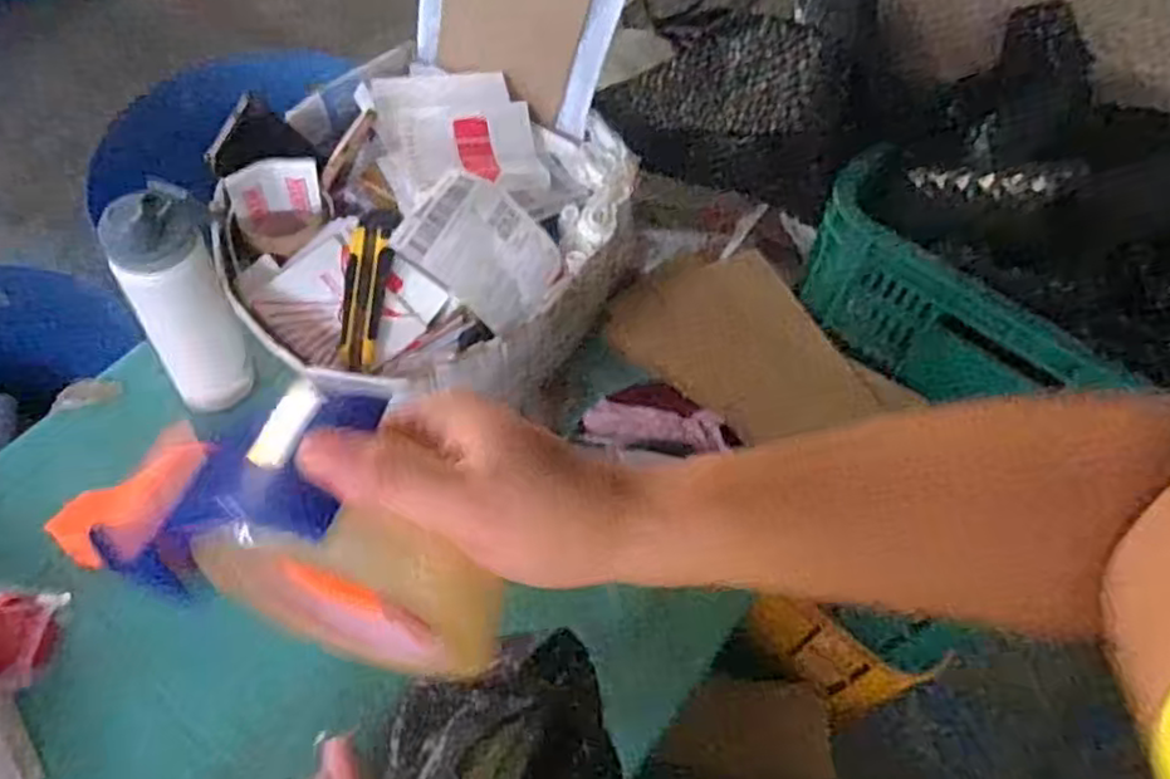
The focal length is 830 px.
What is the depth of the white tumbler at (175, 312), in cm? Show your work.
Opposite edges: (137, 190), (216, 412)
True size across the line of sight ≈ 20.2 cm
Apparent size = sqrt((216 - 137)^2 + (412 - 190)^2) = 236 px
Distance = focal length * true size / apparent size = 830 * 20.2 / 236 = 71.0 cm
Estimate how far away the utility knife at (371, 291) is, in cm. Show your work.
Opposite edges: (375, 209), (350, 372)
True size across the line of sight ≈ 14.6 cm
Apparent size = sqrt((375 - 350)^2 + (372 - 209)^2) = 165 px
Distance = focal length * true size / apparent size = 830 * 14.6 / 165 = 73.4 cm
